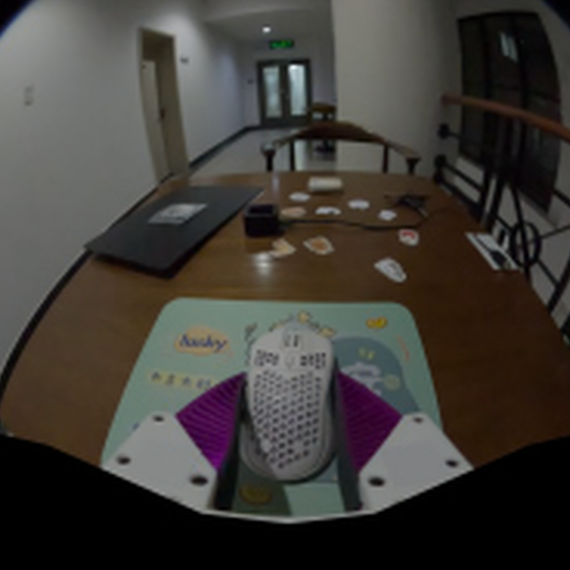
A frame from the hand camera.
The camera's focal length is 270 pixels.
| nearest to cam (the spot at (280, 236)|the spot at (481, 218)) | the spot at (280, 236) |
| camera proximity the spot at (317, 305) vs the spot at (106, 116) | the spot at (317, 305) |
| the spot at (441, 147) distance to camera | 123 centimetres |
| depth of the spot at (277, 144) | 104 centimetres |
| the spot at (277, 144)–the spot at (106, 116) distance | 177 centimetres |
